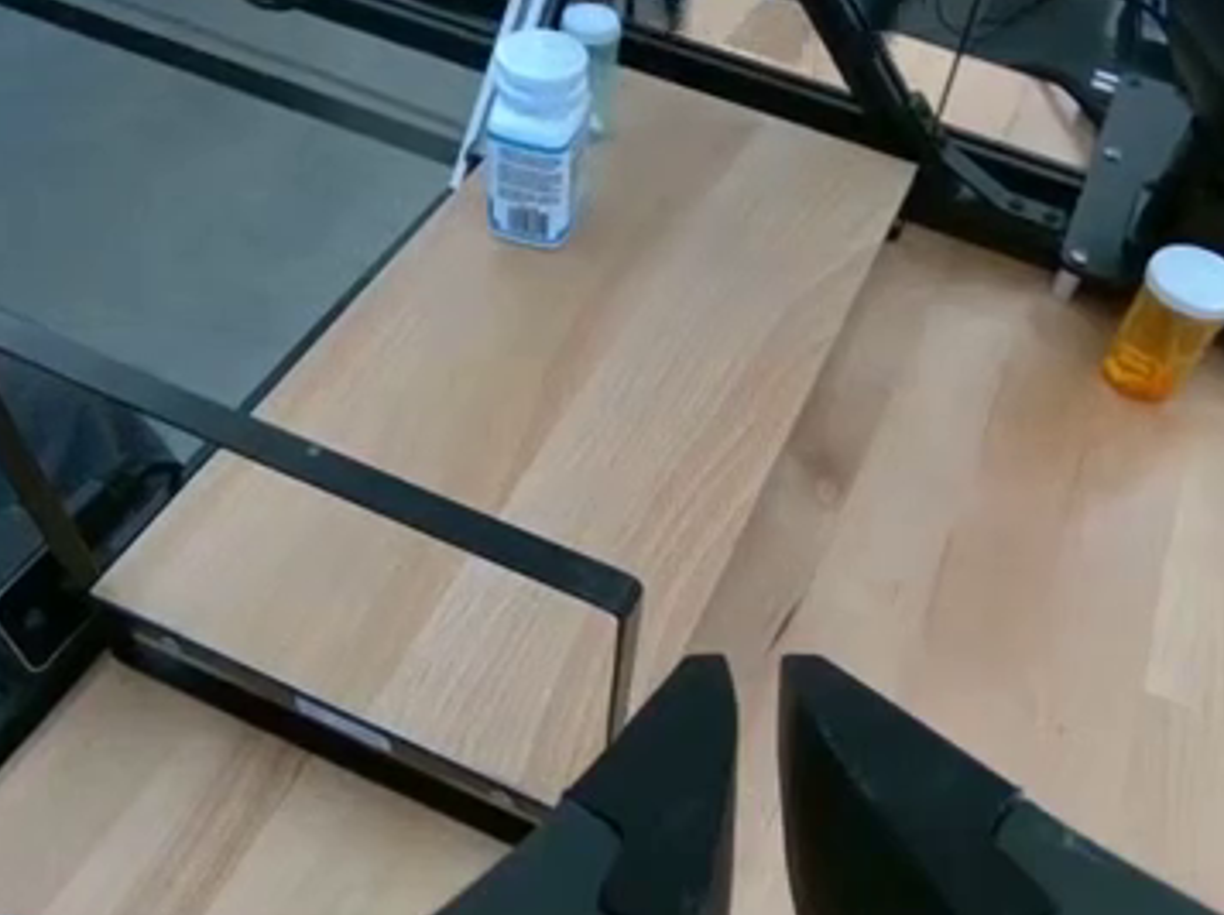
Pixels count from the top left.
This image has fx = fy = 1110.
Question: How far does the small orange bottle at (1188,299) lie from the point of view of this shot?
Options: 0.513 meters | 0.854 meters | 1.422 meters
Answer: 0.513 meters

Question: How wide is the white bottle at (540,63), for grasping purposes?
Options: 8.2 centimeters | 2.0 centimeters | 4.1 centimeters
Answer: 4.1 centimeters

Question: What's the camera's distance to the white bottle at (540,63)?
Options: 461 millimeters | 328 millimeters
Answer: 461 millimeters

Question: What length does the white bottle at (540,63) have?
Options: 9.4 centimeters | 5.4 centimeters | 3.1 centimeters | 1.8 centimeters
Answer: 9.4 centimeters

